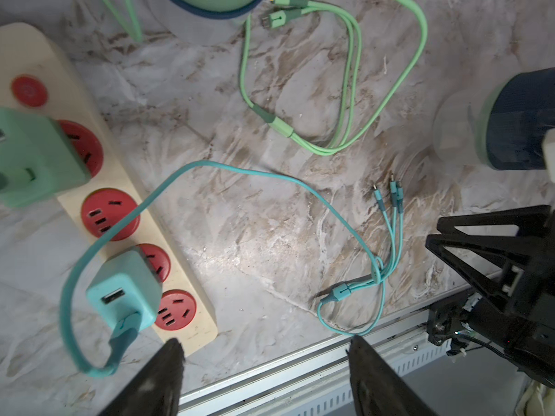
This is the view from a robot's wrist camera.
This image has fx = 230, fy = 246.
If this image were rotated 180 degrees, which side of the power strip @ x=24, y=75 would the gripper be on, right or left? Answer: left
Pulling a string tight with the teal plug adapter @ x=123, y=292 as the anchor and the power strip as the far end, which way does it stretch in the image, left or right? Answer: left
